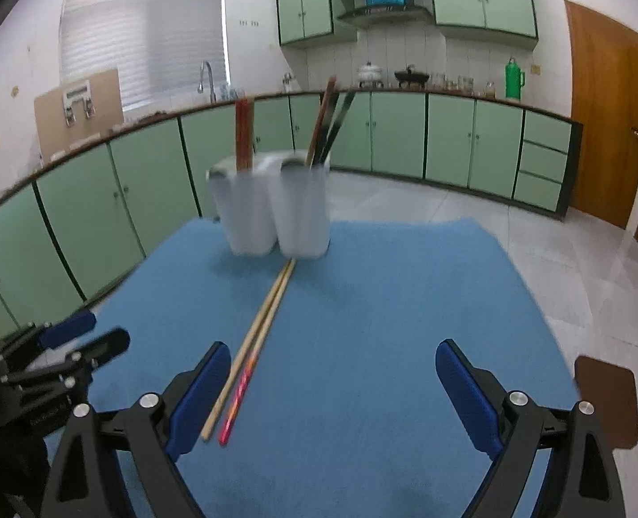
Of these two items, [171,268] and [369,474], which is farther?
[171,268]

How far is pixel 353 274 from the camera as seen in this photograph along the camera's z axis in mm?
316

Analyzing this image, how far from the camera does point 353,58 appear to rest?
7.197ft

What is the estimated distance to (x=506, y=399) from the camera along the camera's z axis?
59mm

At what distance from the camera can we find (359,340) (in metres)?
0.234

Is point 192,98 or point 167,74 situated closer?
point 167,74

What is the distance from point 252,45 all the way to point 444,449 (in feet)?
9.212

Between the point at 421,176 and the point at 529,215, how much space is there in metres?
0.912

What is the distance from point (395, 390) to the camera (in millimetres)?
187

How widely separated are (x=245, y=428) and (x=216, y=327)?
11.9cm

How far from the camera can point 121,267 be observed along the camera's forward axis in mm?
1183

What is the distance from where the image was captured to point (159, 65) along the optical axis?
1342mm

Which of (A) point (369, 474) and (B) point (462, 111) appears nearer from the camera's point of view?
(A) point (369, 474)

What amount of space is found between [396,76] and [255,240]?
222.7cm

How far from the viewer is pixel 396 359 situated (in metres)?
0.211

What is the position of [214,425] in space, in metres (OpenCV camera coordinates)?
(-0.082, 0.127, 0.171)

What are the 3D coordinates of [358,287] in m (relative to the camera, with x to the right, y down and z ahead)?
(0.043, 0.031, 0.295)
